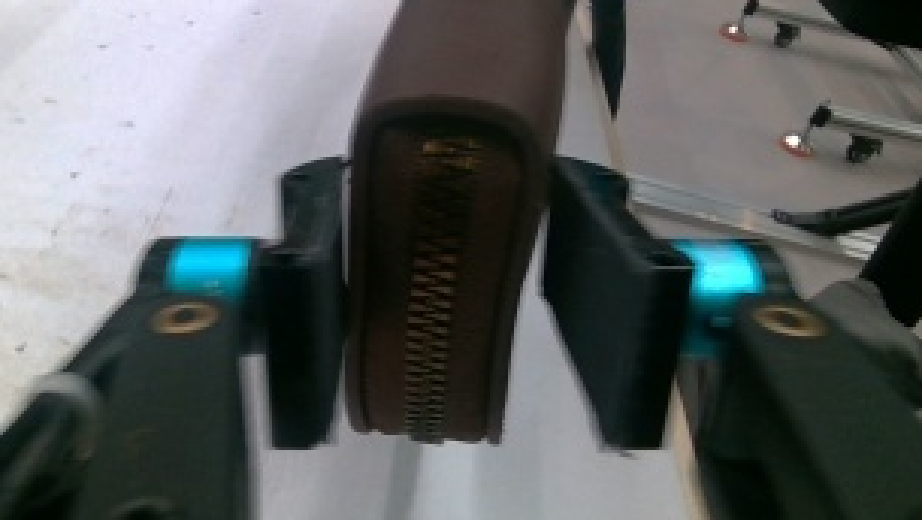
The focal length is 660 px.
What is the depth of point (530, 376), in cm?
19.6
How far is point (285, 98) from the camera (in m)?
0.275
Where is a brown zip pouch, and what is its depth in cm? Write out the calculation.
Location: (464, 95)
Endpoints: (356, 140), (547, 172)
Size in pixels = √((547 − 356)² + (172 − 140)²) = 194 px
Real size ≈ 2.5 cm
Distance from the camera = focal length × real size / size in pixels = 660 × 2.5 / 194 = 8.5 cm
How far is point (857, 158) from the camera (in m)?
1.544
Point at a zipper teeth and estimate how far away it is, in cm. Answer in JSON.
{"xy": [448, 152], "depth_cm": 8.4}
